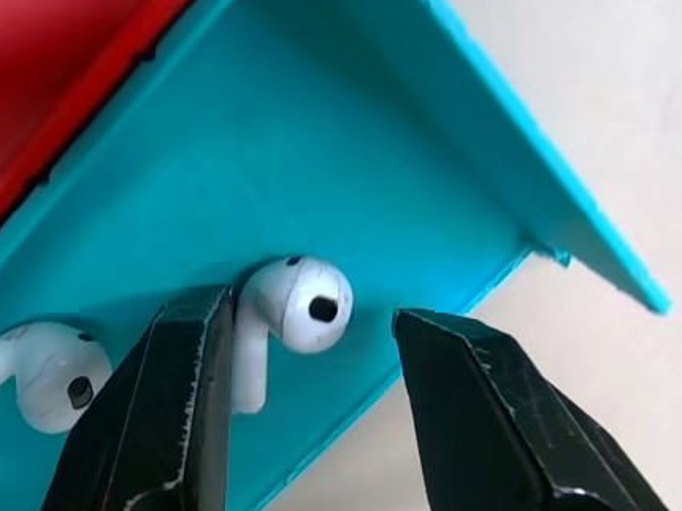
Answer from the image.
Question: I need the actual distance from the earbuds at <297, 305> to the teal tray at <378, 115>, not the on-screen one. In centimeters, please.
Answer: roughly 3.1 cm

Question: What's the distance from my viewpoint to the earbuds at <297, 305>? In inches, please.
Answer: roughly 3.8 in

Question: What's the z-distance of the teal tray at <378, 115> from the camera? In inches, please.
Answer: roughly 3.8 in

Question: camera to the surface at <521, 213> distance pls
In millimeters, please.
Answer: roughly 101 mm

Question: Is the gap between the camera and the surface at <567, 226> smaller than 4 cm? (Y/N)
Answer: N

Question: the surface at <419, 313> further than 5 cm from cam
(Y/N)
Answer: Y

